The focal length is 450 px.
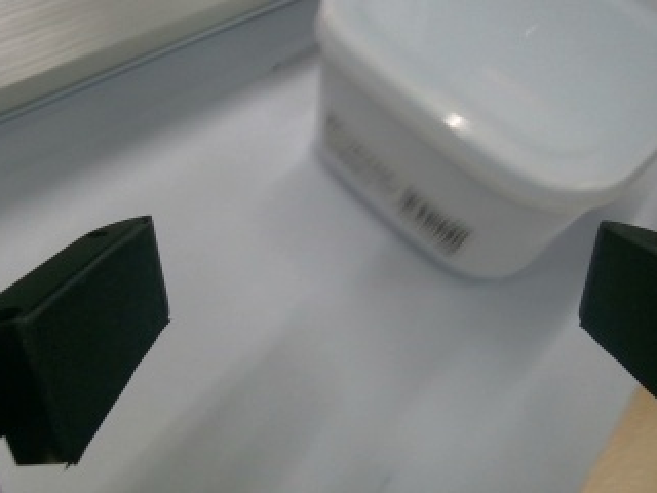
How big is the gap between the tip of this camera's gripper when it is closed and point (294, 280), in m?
0.055

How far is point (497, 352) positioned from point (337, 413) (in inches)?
2.43

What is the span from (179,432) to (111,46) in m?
0.158

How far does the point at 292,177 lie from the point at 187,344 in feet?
0.257

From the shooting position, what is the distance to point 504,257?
153mm

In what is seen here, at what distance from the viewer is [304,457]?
0.131m

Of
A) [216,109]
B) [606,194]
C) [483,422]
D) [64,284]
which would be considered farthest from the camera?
[216,109]

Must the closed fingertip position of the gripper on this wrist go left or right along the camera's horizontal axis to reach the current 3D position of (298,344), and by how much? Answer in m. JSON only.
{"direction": "left", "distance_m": 0.024}

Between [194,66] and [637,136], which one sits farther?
[194,66]

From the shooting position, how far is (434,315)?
0.160 meters

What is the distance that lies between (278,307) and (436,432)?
6.5 cm

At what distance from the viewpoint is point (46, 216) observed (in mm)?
160

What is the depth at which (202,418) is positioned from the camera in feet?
0.434

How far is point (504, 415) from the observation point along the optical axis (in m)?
0.144

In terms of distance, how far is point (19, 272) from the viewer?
148mm

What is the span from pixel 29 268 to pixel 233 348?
7.3 centimetres

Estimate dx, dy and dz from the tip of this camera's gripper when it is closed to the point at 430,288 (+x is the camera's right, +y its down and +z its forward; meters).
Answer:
(0.024, 0.009, 0.054)

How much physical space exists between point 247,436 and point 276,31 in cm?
19.5

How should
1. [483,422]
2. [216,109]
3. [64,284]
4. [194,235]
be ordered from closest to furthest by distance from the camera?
[64,284]
[483,422]
[194,235]
[216,109]

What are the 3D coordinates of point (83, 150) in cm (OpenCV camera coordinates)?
(-9.6, -3.7, 17.6)

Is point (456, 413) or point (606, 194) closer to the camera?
point (606, 194)

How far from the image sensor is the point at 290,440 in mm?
132

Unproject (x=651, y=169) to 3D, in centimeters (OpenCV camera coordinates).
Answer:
(16.5, -3.9, 22.0)

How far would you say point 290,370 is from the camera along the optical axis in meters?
0.143

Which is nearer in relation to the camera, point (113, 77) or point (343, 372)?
point (343, 372)

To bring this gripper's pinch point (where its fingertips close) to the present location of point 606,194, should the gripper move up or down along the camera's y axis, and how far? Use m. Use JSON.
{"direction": "up", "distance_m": 0.020}

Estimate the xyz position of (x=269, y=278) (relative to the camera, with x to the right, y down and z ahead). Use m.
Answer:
(-0.021, 0.011, 0.159)
